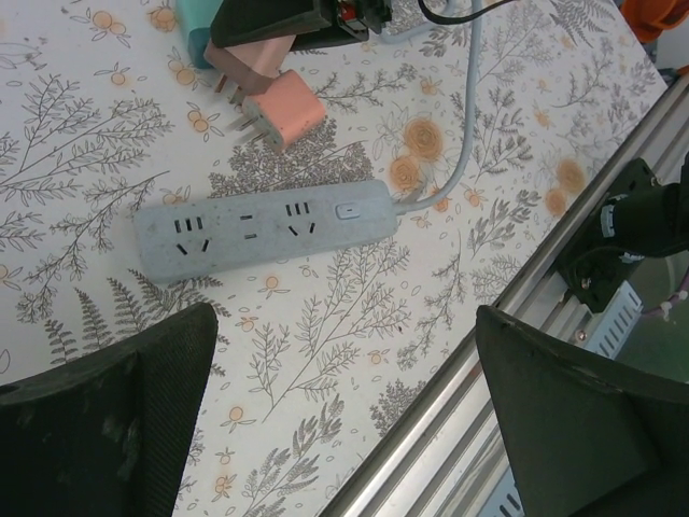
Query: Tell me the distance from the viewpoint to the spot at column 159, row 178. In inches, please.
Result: 11.0 inches
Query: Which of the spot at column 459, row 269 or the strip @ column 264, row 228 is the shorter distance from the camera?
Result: the strip @ column 264, row 228
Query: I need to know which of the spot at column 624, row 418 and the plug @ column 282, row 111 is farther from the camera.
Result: the plug @ column 282, row 111
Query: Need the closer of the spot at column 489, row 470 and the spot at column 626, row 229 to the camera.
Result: the spot at column 489, row 470
